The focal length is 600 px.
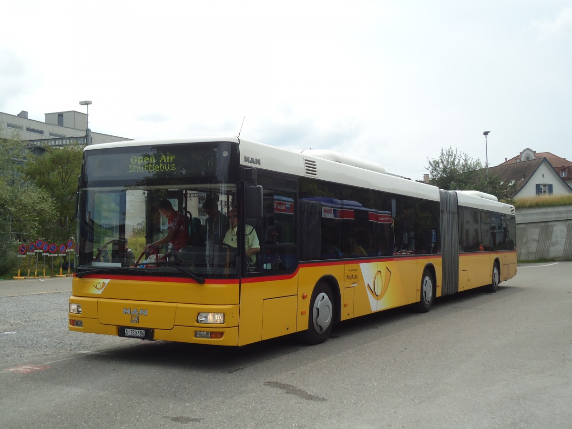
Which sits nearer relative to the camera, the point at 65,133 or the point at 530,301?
the point at 530,301

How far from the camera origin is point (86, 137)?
119 ft

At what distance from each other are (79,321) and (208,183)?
8.35 ft

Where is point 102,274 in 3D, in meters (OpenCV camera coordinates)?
(-2.38, 0.77, 7.74)

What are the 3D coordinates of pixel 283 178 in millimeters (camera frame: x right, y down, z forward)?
(-37, -500, 8406)

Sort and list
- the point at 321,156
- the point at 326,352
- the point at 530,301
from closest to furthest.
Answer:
1. the point at 326,352
2. the point at 321,156
3. the point at 530,301

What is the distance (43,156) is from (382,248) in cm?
2958

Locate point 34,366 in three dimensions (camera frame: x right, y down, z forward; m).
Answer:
(-3.14, 1.89, 7.45)

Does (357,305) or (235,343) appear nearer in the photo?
(235,343)

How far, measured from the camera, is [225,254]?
7.19 m

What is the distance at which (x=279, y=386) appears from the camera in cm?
651

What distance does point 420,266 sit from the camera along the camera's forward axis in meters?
13.3

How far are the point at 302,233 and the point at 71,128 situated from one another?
254 ft

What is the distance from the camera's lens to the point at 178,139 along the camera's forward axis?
7.57 m

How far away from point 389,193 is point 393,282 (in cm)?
177

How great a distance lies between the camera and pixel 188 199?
24.2 feet

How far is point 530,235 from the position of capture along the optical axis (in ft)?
154

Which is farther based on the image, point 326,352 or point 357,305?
point 357,305

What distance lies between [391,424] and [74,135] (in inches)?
3169

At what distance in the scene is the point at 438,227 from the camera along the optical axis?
47.7 feet

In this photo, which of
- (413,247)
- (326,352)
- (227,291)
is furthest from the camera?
(413,247)

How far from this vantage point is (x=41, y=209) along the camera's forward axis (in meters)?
28.2

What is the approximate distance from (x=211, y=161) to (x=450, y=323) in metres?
6.72
